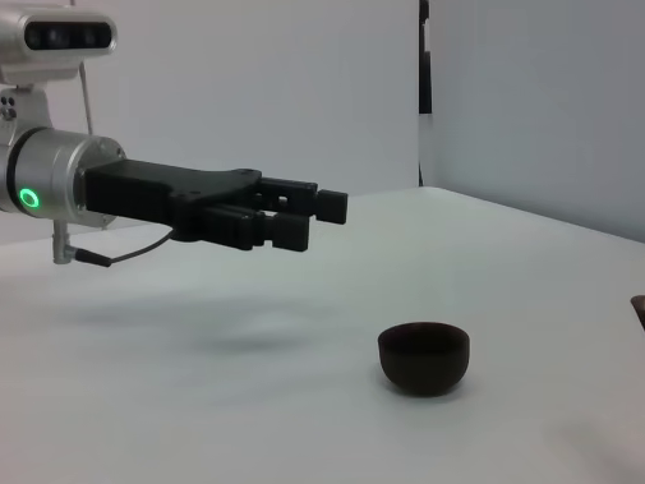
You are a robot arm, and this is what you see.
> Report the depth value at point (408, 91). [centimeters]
94.2 centimeters.
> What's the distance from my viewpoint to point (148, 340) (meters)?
0.509 meters.
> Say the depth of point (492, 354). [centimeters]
46.3 centimeters.
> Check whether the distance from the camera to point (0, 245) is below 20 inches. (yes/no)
No.
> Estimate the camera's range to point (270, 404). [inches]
16.2 inches.
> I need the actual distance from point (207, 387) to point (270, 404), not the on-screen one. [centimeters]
4.3 centimeters.
